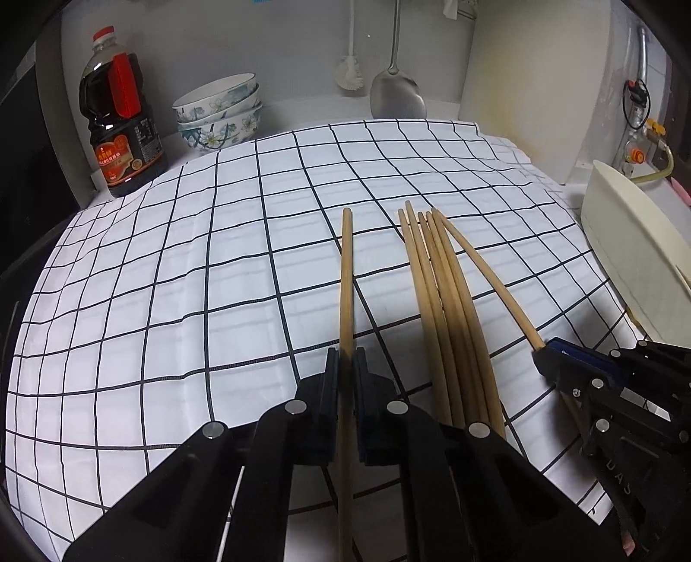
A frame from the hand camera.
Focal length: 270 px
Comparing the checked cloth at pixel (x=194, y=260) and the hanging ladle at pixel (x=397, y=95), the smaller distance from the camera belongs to the checked cloth.
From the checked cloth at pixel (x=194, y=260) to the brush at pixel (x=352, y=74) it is 38.3 centimetres.
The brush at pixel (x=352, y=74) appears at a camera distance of 32.8 centimetres.
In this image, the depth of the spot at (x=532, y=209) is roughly 23.3 centimetres.
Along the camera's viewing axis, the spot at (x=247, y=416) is 11.2 centimetres out.
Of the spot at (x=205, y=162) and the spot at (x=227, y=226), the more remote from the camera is the spot at (x=205, y=162).
